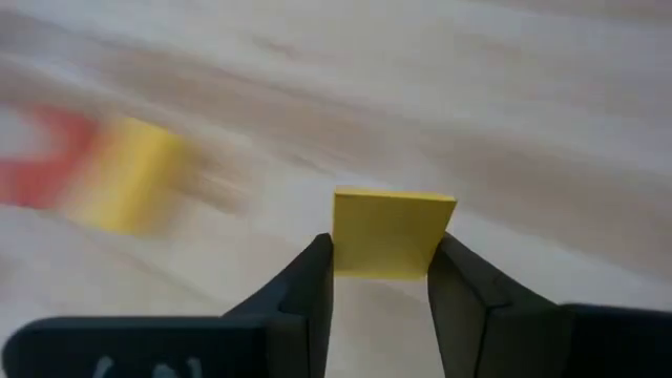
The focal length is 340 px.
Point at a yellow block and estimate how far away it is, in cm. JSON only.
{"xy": [391, 224], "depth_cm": 8.9}
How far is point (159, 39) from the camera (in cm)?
23.1
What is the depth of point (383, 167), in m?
0.171
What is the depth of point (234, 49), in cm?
21.2
